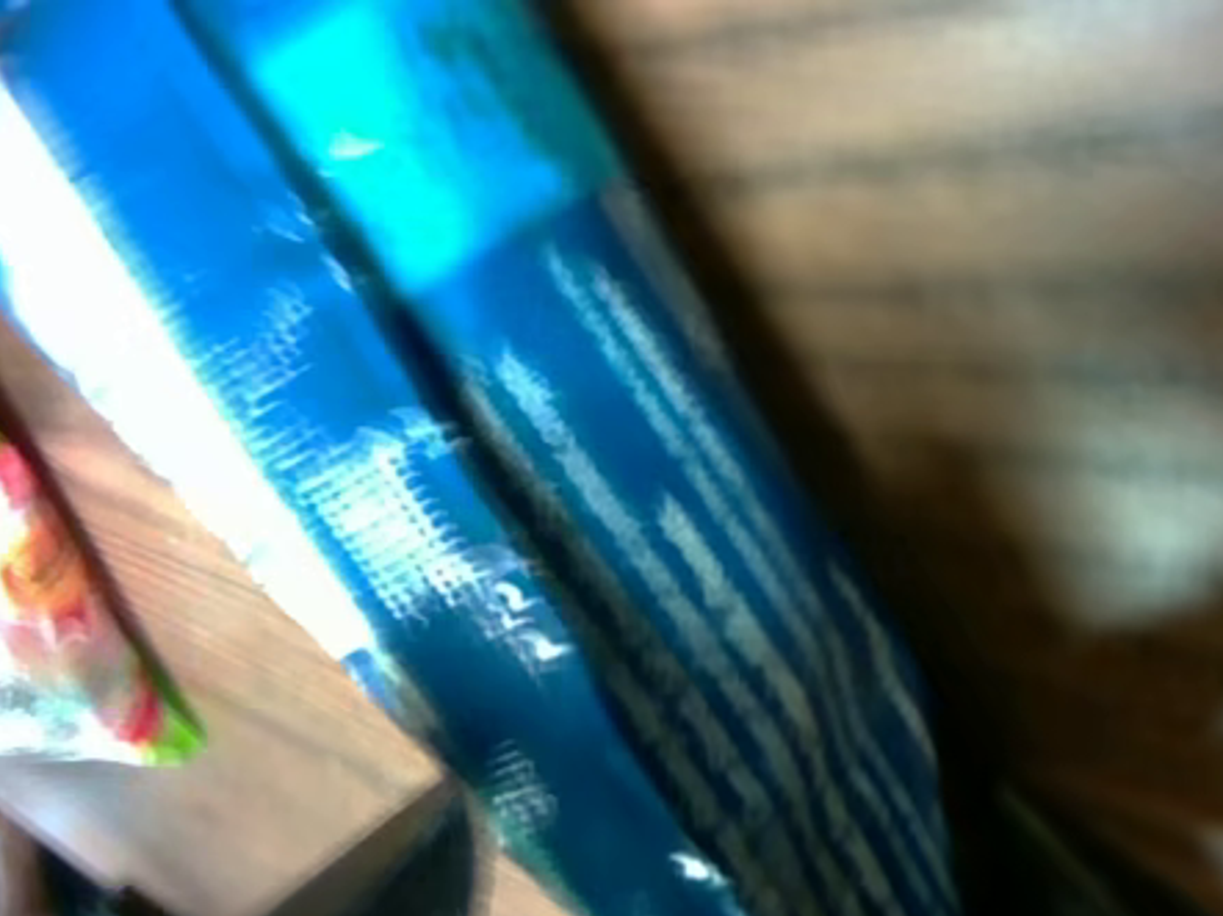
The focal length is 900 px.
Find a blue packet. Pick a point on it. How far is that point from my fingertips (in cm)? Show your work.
Where the fingertips would meet: pixel (728, 824), depth ≈ 9.5 cm
Blue packet: pixel (286, 206), depth ≈ 5.9 cm
Forward = object depth − fingertip depth = 5.9 − 9.5 = -3.6 cm
Right of the fingertips ≈ -2.9 cm
Down from the fingertips ≈ -5.4 cm
Distance = √(forward² + right² + down²) = √((-3.6)² + (-2.9)² + (-5.4)²) = 7.1 cm
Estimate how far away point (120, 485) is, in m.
0.174
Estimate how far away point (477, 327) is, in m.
0.062
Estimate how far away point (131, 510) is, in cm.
17.8
